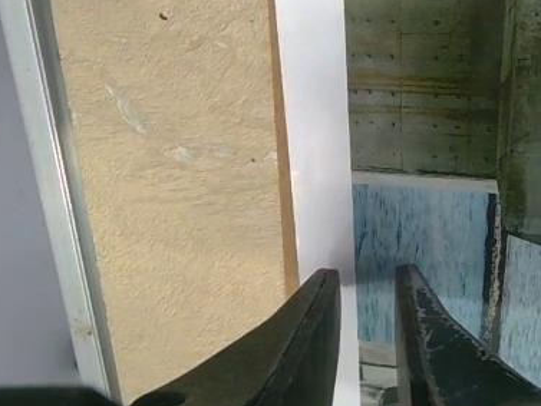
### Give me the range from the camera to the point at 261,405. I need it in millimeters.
71 mm

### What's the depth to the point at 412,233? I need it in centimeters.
14.1 cm

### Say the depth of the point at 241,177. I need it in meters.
0.154 m

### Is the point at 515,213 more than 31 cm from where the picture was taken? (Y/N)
N

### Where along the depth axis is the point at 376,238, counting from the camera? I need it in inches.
5.7 in

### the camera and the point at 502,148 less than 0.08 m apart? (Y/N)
N

